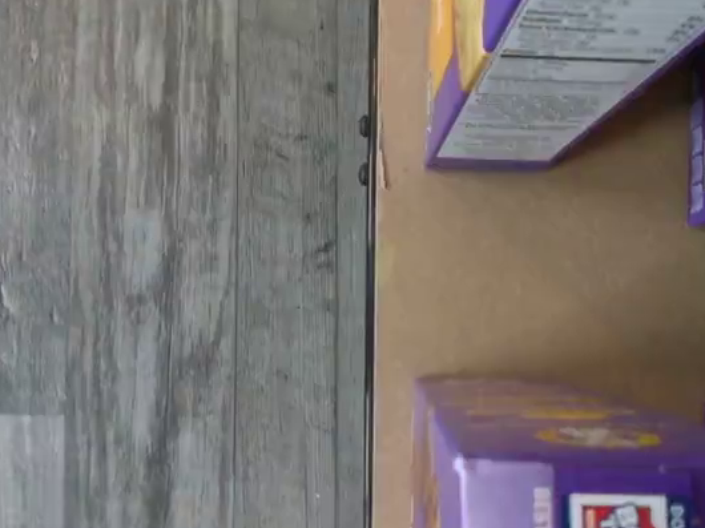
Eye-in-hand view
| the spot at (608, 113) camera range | 23.2 cm |
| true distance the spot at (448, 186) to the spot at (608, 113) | 9.0 cm |
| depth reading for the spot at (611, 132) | 31.4 cm |
